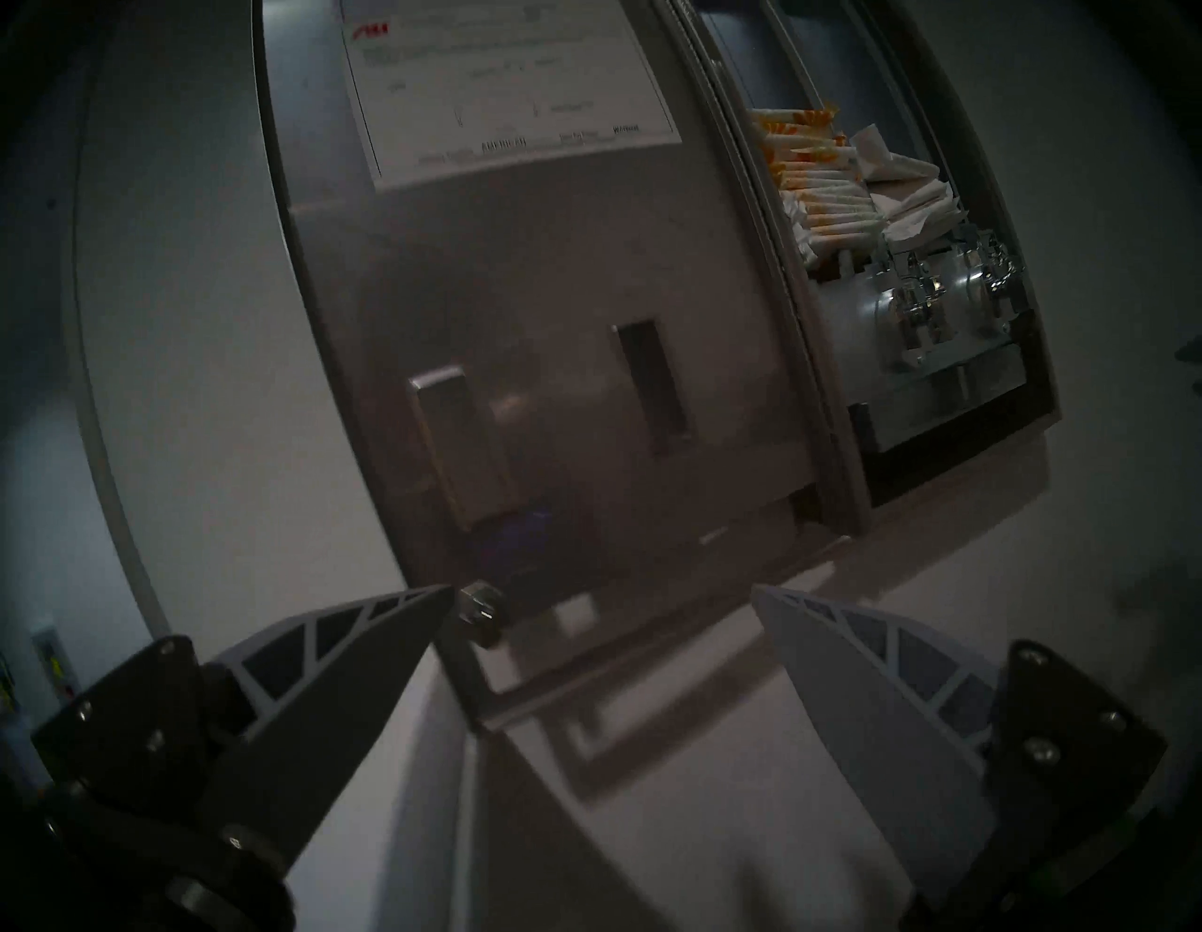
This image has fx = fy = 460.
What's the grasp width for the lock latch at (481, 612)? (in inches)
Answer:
1 in
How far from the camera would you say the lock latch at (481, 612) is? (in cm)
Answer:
26 cm
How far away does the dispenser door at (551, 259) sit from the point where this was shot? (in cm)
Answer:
27 cm
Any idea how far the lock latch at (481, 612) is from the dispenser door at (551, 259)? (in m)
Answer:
0.21 m
